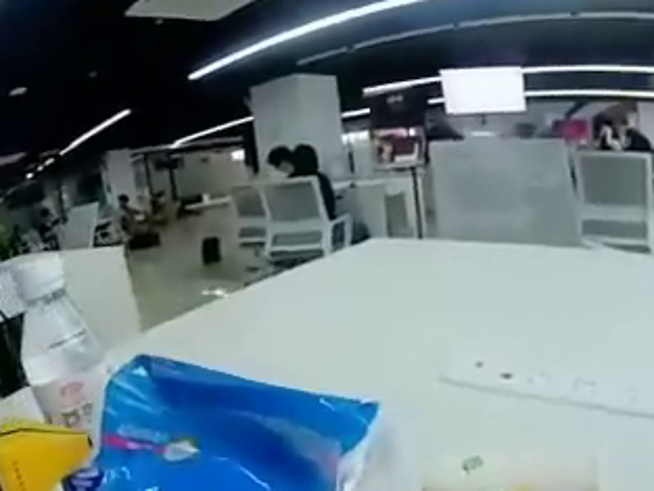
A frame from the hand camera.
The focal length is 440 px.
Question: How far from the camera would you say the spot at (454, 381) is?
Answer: about 375 millimetres

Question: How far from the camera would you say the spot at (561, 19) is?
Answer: about 4376 millimetres

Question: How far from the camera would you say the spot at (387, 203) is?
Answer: about 3943 millimetres

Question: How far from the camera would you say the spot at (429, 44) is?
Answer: about 5061 millimetres

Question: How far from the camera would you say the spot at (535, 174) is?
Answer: about 1271 millimetres

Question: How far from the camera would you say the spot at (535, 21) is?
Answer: about 4507 millimetres

